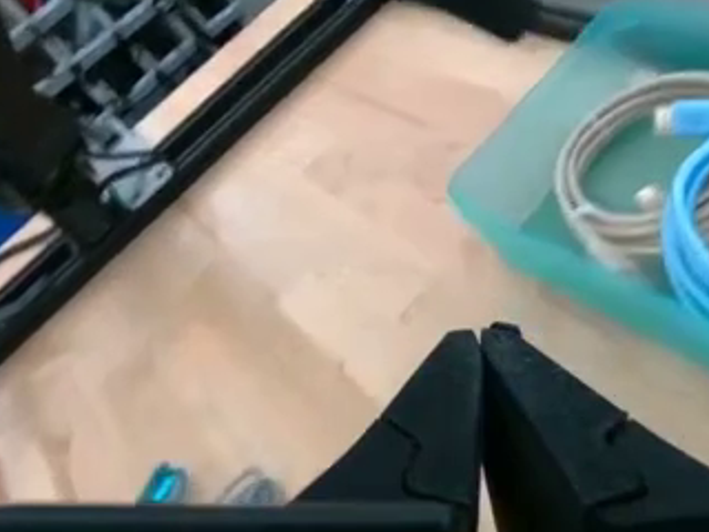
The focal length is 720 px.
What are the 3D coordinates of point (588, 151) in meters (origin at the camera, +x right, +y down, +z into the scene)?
(0.151, -0.074, 0.450)

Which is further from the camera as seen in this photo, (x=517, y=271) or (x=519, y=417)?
(x=517, y=271)

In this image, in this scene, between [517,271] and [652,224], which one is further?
[517,271]

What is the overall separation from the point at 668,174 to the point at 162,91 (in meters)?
2.136

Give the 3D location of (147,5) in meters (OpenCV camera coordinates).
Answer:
(-0.636, -0.803, 2.212)

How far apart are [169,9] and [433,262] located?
2.043 metres

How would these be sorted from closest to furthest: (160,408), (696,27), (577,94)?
1. (696,27)
2. (577,94)
3. (160,408)

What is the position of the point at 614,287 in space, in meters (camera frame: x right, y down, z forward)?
(0.125, 0.010, 0.336)

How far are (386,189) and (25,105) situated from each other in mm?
287

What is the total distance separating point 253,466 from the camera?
0.455 metres

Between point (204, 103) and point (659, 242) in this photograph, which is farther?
point (204, 103)

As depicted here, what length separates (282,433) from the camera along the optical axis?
45.9 cm

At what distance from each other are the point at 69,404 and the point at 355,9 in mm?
452

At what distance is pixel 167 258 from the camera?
2.106ft

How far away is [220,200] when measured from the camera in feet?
2.148

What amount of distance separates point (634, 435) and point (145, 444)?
1.605 ft

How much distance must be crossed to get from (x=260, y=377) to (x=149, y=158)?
307mm

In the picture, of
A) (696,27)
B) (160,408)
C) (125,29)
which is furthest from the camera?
(125,29)

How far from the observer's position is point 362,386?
1.473 ft

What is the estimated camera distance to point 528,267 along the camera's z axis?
16.43 inches

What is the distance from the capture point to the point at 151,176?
2.266ft

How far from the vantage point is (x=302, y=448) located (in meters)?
0.444

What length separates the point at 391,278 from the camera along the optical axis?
19.36 inches
